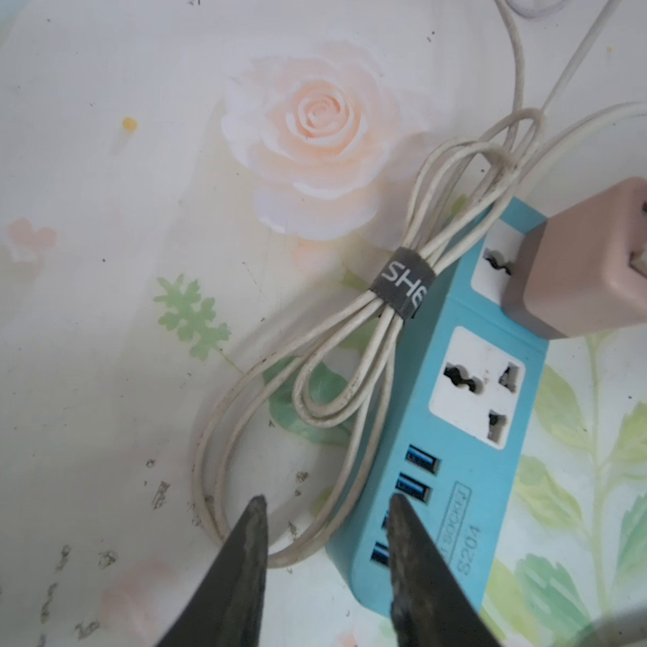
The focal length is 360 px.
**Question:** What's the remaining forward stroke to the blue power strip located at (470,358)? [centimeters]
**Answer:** 5.5

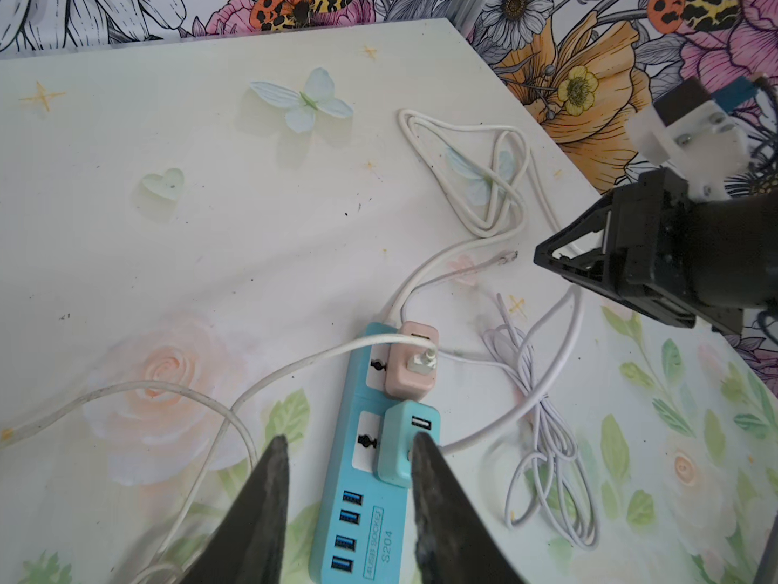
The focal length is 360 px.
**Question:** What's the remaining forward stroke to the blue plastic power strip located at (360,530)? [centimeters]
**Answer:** 6.4

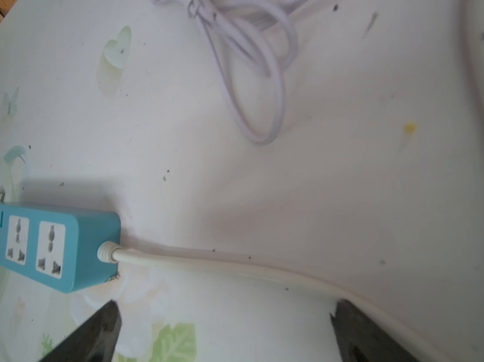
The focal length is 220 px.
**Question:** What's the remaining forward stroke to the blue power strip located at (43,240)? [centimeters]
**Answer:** 6.2

